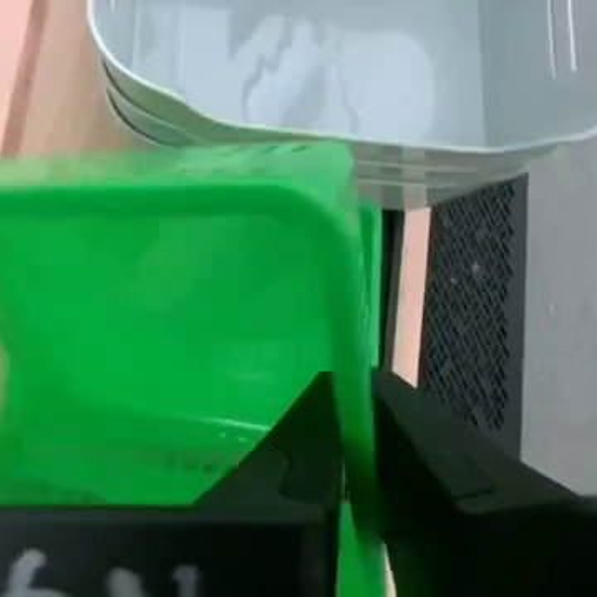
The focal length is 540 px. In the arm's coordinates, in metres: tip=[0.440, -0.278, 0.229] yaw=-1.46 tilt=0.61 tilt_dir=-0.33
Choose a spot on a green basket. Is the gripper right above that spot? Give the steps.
Green basket: at (345, 359)
Where the gripper would land: (201, 398)
Offset right in the picture ≈ -0.011 m (measured in the arm's xy plane; from this camera angle, the point appears right of the landing spot)
Offset up in the picture ≈ 0.004 m
Picture right, in the arm's axes = (cos(yaw), sin(yaw)) = (cos(-1.46), sin(-1.46)) = (0.111, -0.994)
Picture up, in the arm's axes = (-sin(yaw), cos(yaw)) = (0.994, 0.111)
Move = offset right × picture right + offset up × picture up = -0.011 × (0.111, -0.994) + 0.004 × (0.994, 0.111) = (0.003, 0.011) m
Goal = tip + move = (0.440, -0.278) + (0.003, 0.011) = (0.443, -0.267) m
Length of the move = √(0.003² + 0.011²) = 0.011 m
Lined up (within 0.02 m)? 0.011 < 0.02, so yes
